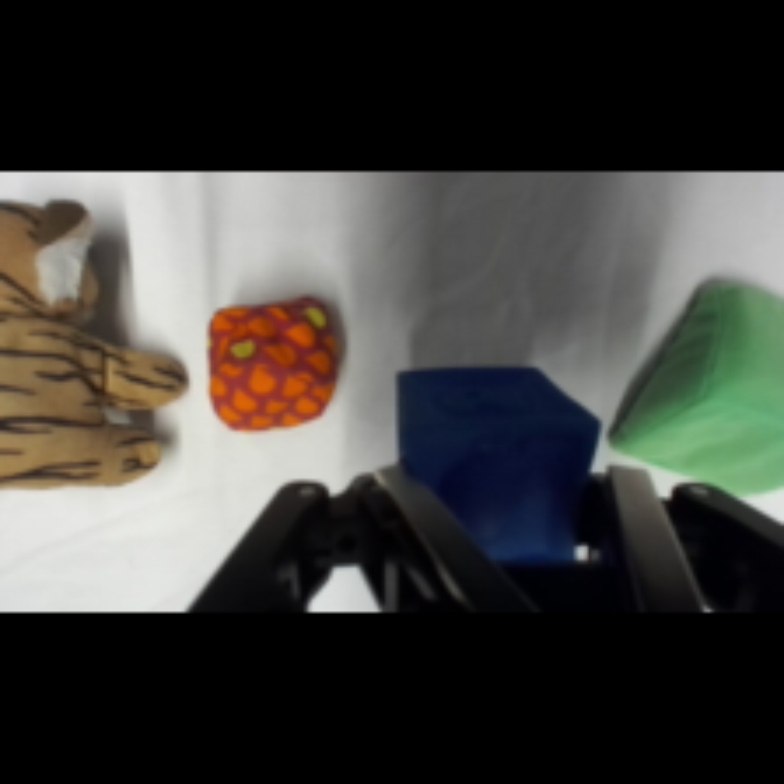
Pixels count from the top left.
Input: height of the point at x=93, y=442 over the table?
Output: approximately 4.7cm
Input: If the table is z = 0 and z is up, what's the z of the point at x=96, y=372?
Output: approximately 3.6cm
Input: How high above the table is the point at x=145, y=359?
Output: approximately 1.7cm
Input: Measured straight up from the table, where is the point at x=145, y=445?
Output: approximately 2.3cm
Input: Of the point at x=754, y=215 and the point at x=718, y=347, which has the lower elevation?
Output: the point at x=754, y=215
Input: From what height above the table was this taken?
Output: approximately 22.2cm
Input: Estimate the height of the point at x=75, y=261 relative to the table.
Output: approximately 3.7cm
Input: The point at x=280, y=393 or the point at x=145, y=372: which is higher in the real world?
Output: the point at x=280, y=393
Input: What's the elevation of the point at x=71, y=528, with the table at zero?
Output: approximately 0.0cm
